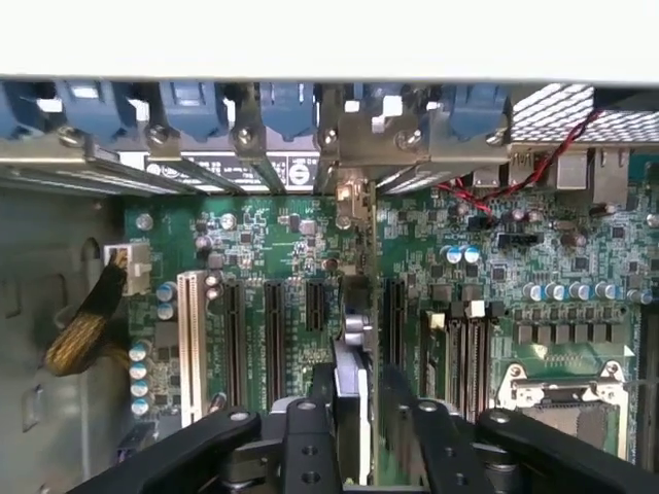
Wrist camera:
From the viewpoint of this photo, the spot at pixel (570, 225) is 21.4 cm away.
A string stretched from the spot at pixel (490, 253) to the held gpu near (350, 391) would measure 12.5 cm.
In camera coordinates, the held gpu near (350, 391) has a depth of 12.6 cm.
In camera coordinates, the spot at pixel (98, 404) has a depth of 18.6 cm.
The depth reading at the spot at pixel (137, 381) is 20.1 cm.
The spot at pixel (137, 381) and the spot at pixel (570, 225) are 23.8 cm apart.
